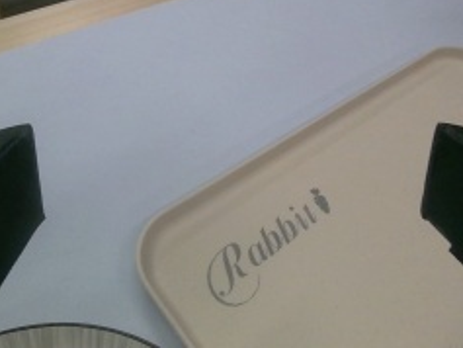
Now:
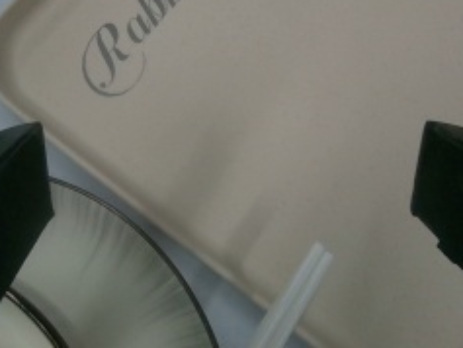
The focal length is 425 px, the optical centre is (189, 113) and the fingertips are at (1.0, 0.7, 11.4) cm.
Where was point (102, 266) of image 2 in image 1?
out of view
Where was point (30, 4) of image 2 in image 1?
[178, 213]
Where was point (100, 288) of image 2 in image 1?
out of view
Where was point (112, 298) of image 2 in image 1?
out of view
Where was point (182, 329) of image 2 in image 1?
out of view
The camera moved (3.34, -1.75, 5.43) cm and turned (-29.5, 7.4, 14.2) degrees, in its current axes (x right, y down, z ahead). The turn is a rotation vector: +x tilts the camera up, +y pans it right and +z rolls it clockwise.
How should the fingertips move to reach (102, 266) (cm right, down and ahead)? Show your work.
Same point in image 1: out of view, so can't triangulate
Estimated depth ≈ 15.6 cm
Right of the camera = (x − centre x) × depth ÷ focal length = (102 − 189) × 15.6 ÷ 425 = -3.2 cm
Down from the camera = (y − centre y) × depth ÷ focal length = (266 − 113) × 15.6 ÷ 425 = 5.6 cm
Offset = (right, down, depth) − fingertips = (-3.2, 5.6, 15.6) − (1.0, 0.7, 11.4) = (-4.2, 4.9, 4.2) cm
Between the fingers? no
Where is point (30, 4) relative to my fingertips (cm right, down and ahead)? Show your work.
Same point in image 1: (178, 213)
Lens distortion: small
Corrected for the turn = (178, 213) rotated by (29.5, -7.4, -14.2) degrees = (119, -2)
Shift in x = 119 − 30 = 89 px
Pixels from centre = 119 − 189 = -70 px
Depth = (focal length × move right − pixels from centre × move ahead) ÷ shift = (425 × 3.34 − (-70) × 5.43) ÷ 89 = (1419.5 − (-380.1)) ÷ 89 = 1799.6 ÷ 89 = 20.2 cm
Right of the camera = (x − centre x) × depth ÷ focal length = (30 − 189) × 20.2 ÷ 425 = -7.6 cm
Down from the camera = (y − centre y) × depth ÷ focal length = (4 − 113) × 20.2 ÷ 425 = -5.2 cm
Offset = (right, down, depth) − fingertips = (-7.6, -5.2, 20.2) − (1.0, 0.7, 11.4) = (-8.6, -5.9, 8.8) cm
Between the fingers? no
